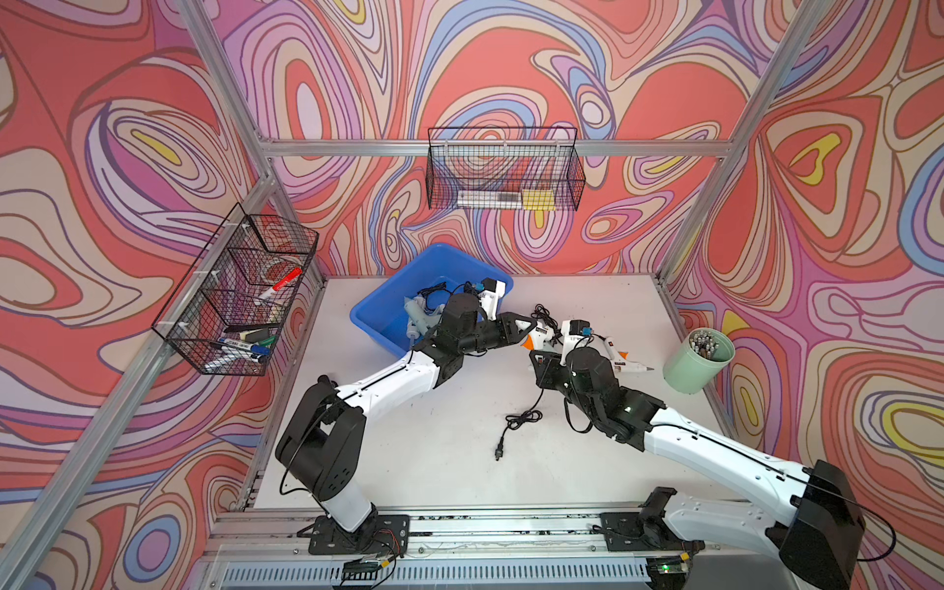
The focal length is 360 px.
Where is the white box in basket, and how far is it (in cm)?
(498, 199), 84.8 cm
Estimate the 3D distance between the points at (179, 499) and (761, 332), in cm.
126.8
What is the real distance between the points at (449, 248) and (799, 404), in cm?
93.8
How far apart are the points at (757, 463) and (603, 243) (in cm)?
83.1
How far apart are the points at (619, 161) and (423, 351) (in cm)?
75.8
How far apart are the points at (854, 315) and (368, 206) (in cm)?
112.0
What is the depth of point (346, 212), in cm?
107.8
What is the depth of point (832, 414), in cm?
67.5
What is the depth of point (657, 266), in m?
1.253
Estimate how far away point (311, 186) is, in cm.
100.6
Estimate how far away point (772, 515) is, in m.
0.438
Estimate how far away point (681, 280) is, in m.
1.178
